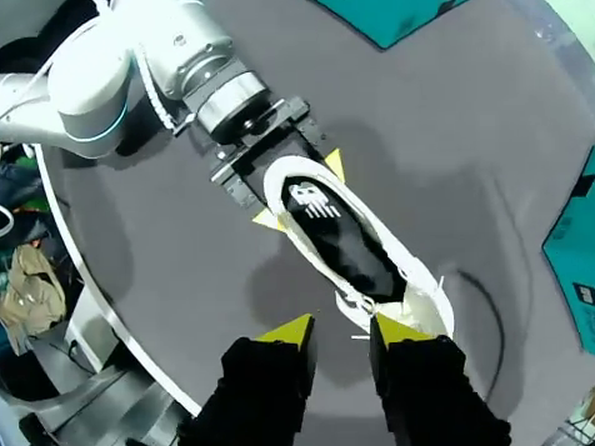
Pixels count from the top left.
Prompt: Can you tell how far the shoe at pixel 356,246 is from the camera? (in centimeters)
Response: 31.7 cm

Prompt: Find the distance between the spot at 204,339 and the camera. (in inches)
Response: 14.0 in

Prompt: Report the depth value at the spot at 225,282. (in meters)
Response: 0.347 m

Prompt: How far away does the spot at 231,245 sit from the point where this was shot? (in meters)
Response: 0.344 m

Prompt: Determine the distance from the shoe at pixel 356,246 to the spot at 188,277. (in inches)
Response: 9.4 in

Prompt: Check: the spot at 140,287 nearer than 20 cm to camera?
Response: Nope

